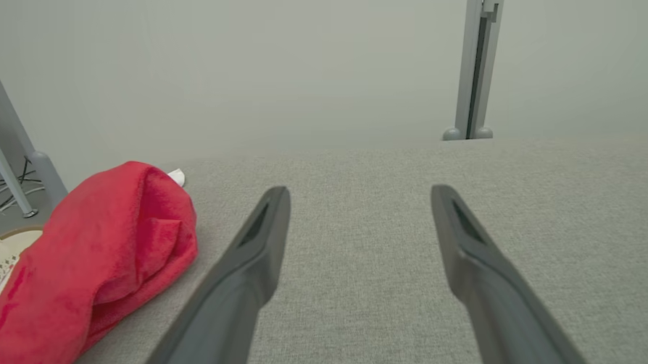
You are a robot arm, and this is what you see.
1. Can you see whether the spot at (303, 120) or the spot at (546, 192) is farther from the camera?
spot at (303, 120)
2. How far back from the lens is the spot at (442, 95) (inches)? No need to be exact. Just the number.
29
3. If I drew a straight line from the spot at (371, 351) to the spot at (417, 140), how long would it be (inches)? No need to be exact. Just the number.
25
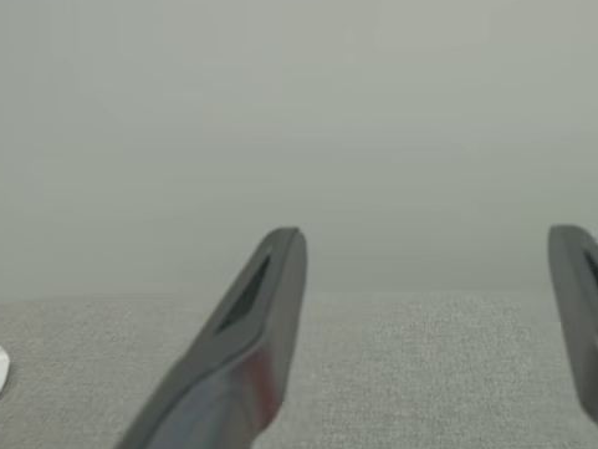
4. Can you see whether the spot at (70, 96) or the spot at (269, 282) is farther from the camera?
spot at (70, 96)
5. How far back from the lens is the spot at (363, 358) (inches)? No need to be exact. Just the number.
13
6. If I drew a straight line from the spot at (363, 358) to the spot at (269, 282), how long would it be (inches)? No need to be exact. Just the number.
10
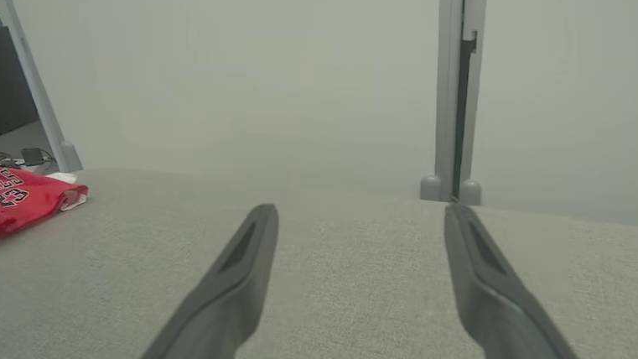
7. Can you see whether the spot at (129, 216) or the spot at (346, 27) is farther from the camera?
spot at (346, 27)
8. How far back from the lens is the spot at (319, 255) (inches)? No need to be exact. Just the number.
15
9. If I drew a straight line from the spot at (194, 217) to the spot at (495, 198), how long would it be (inches)? No need to be exact. Just the number.
21
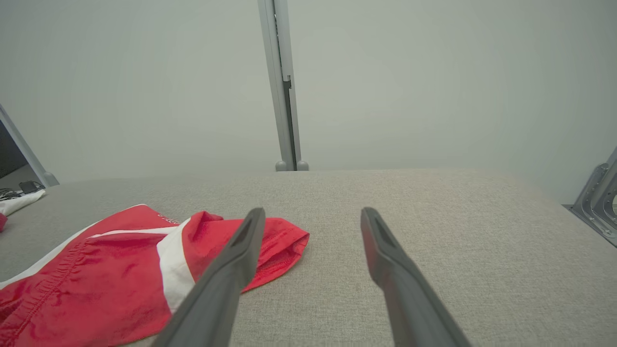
10. Can you see whether the spot at (173, 29) or the spot at (490, 266) is farther from the camera?
spot at (173, 29)
11. How far back from the lens is the spot at (167, 204) (inches)? No need to be exact. Just the number.
15
12. If I drew a straight line from the spot at (167, 204) to the spot at (342, 117), how long would it be (inches)? No need to be exact. Just the number.
21
